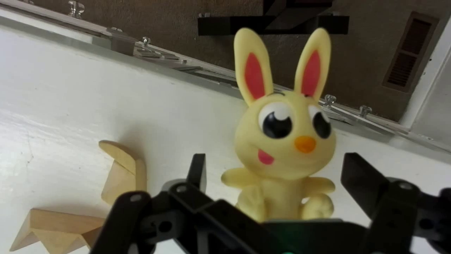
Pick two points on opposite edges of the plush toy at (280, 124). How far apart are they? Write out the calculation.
Real size ≈ 4.8 cm
Opposite edges: (239, 123), (331, 126)
Apparent size = √((331 − 239)² + (126 − 123)²) = 92 px
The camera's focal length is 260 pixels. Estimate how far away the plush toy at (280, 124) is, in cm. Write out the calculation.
Depth = focal length × real size / apparent size = 260 × 4.8 / 92 = 13.6 cm
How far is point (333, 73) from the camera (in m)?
1.177
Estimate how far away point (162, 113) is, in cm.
17.0
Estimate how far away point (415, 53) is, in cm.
116.1
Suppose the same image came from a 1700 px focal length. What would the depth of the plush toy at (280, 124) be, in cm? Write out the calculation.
Depth = focal length × real size / apparent size = 1700 × 4.8 / 92 = 88.7 cm
